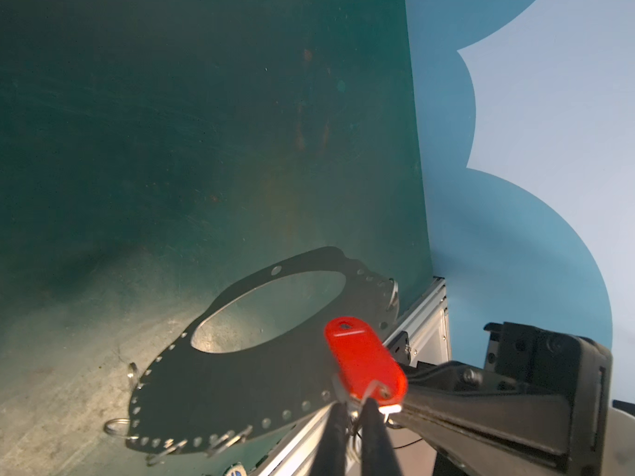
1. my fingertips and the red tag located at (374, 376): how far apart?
That's about 2.3 centimeters.
